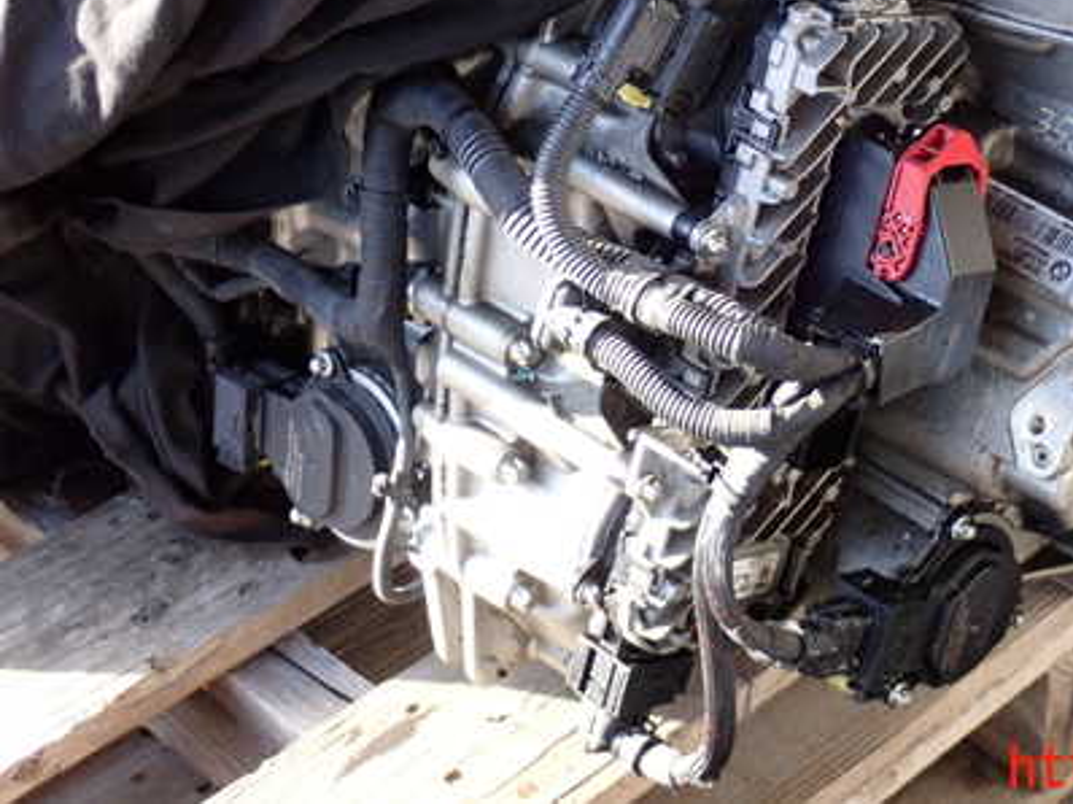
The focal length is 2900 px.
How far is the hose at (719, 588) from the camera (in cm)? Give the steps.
Endpoints: (833, 379), (671, 789)
True size ≈ 19.1 cm
Apparent size = sqrt((833 - 671)^2 + (789 - 379)^2) = 441 px
Depth = focal length * true size / apparent size = 2900 * 19.1 / 441 = 125.6 cm
